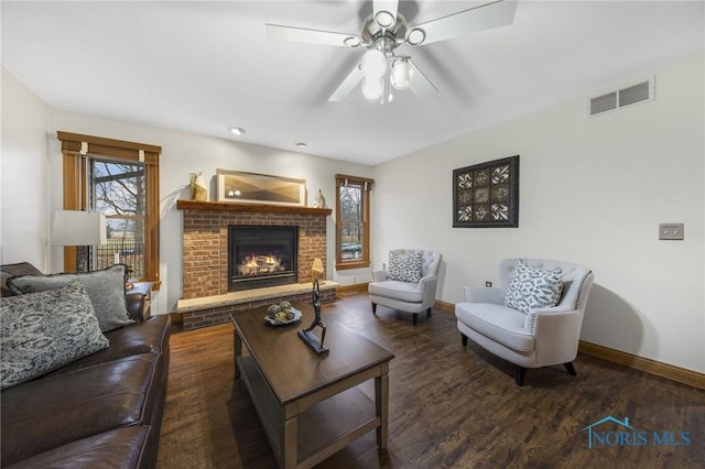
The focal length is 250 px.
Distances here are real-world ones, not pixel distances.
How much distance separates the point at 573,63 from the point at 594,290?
1.96 m

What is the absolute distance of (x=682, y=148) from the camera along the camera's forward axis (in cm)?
192

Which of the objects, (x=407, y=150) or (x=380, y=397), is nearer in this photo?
(x=380, y=397)

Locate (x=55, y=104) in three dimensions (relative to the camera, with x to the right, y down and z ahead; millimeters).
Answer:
(-2958, -1301, 2506)

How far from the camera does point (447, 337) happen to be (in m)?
2.67

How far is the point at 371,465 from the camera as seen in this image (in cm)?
125

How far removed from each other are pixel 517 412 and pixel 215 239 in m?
3.56

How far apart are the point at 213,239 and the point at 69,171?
150 cm

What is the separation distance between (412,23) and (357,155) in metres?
2.76

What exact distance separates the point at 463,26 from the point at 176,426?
2.70 m

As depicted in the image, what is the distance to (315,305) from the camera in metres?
1.60

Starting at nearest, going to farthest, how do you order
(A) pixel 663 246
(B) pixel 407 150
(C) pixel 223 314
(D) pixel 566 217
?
(A) pixel 663 246 < (D) pixel 566 217 < (C) pixel 223 314 < (B) pixel 407 150

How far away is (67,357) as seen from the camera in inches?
48.8

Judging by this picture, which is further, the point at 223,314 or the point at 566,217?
the point at 223,314

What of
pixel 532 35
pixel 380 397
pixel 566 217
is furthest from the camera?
pixel 566 217

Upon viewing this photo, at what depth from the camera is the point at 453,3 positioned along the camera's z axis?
4.66 feet

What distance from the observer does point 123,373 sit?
3.89 ft

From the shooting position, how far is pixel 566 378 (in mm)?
1970

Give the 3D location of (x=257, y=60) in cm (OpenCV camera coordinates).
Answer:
(-71, -131, 188)

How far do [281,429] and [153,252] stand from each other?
113 inches

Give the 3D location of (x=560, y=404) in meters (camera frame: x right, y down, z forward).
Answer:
(1.38, 1.13, 1.67)

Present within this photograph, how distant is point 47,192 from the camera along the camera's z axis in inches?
98.9

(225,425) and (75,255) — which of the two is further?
(75,255)
